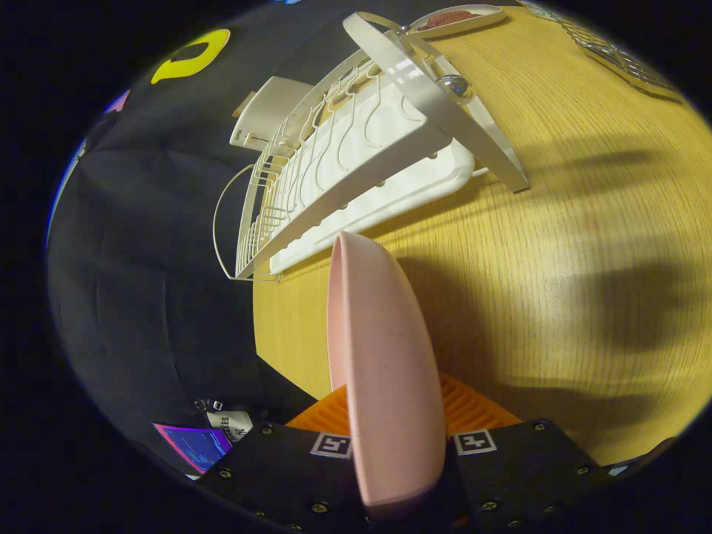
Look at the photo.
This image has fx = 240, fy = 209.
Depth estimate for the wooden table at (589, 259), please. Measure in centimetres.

approx. 7.2 cm

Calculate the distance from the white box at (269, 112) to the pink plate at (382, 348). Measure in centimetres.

approx. 50.4 cm

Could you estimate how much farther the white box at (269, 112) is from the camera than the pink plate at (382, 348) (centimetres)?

approx. 28.5 cm

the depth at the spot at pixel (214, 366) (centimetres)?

approx. 79.1 cm

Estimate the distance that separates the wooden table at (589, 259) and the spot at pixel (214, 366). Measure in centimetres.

approx. 110.3 cm

